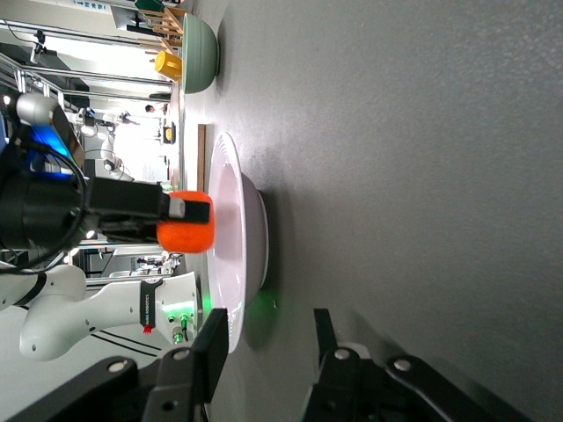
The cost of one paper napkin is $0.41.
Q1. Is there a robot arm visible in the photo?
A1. Yes, there is a robot arm in view.

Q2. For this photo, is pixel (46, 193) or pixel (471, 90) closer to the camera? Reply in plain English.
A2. The nearer one is pixel (471, 90).

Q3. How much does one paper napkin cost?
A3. $0.41

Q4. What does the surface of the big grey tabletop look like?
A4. Plain with a fine, speckled grain

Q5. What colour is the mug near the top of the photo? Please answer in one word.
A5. Yellow

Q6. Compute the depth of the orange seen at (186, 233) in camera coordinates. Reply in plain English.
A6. Looks like 13.7 inches.

